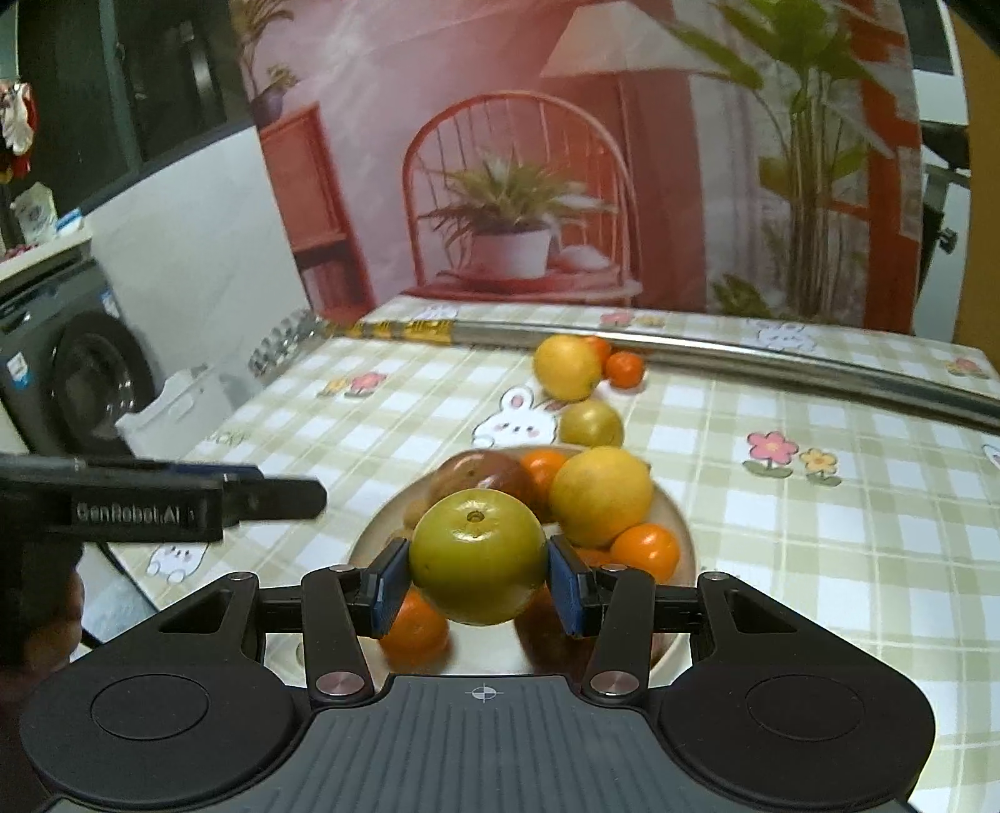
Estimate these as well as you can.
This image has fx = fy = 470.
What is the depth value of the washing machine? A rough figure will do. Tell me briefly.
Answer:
Looks like 42 inches.
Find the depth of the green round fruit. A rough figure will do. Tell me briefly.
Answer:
5 inches, roughly.
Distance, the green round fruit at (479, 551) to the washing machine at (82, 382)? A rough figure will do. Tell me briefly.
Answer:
Straight line: 63 inches.
